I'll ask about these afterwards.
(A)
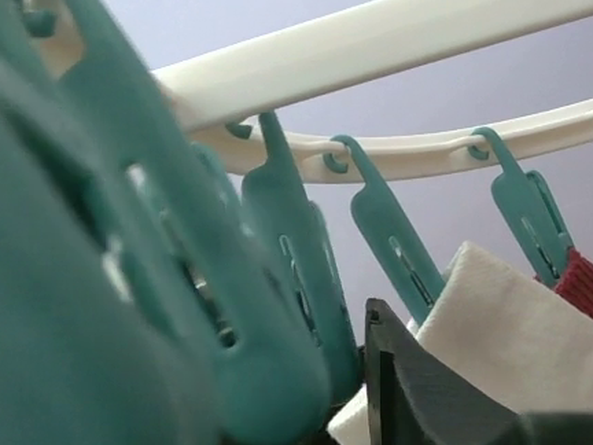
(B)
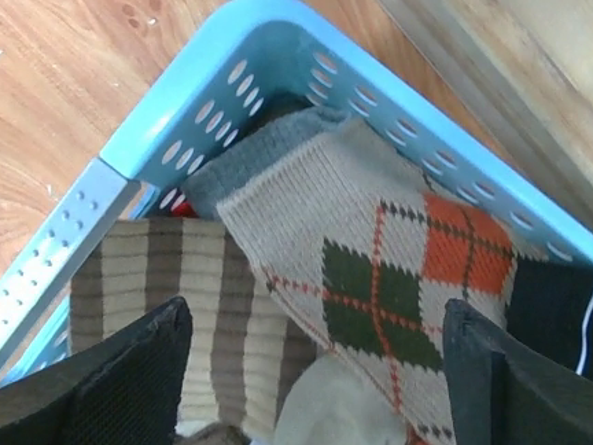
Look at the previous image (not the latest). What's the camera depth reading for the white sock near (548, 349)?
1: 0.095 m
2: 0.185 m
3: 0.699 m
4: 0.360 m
2
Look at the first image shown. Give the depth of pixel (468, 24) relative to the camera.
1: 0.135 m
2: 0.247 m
1
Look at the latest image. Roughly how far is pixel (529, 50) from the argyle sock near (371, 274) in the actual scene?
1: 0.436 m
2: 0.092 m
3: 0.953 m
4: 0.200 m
2
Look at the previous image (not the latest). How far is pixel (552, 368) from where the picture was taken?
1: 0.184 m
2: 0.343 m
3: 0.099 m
1
